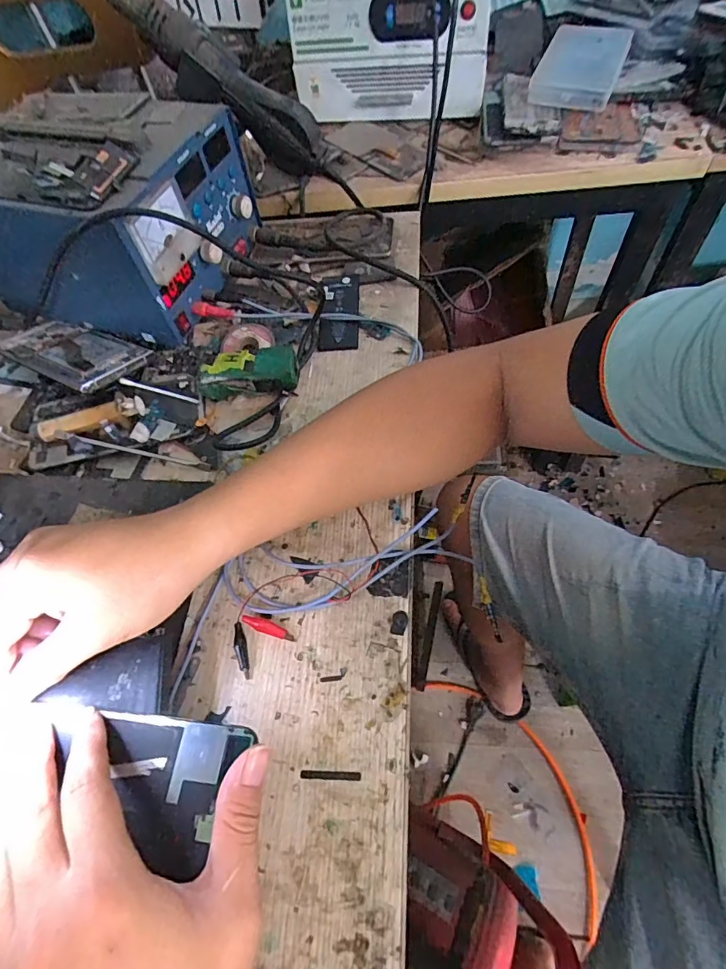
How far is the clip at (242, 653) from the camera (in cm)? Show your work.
Opposite edges: (238, 621), (245, 678)
Physical span ≈ 3.9 cm
Span in the image = √((245 - 238)² + (678 - 621)²) = 57 px
Focal length ≈ 480 px
Depth = focal length · physical span / span in the image = 480 · 3.9 / 57 = 32.8 cm
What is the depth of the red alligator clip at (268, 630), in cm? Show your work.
Opposite edges: (241, 620), (293, 636)
Physical span ≈ 3.8 cm
Span in the image = √((293 - 241)² + (636 - 620)²) = 54 px
Depth = focal length · physical span / span in the image = 480 · 3.8 / 54 = 33.8 cm
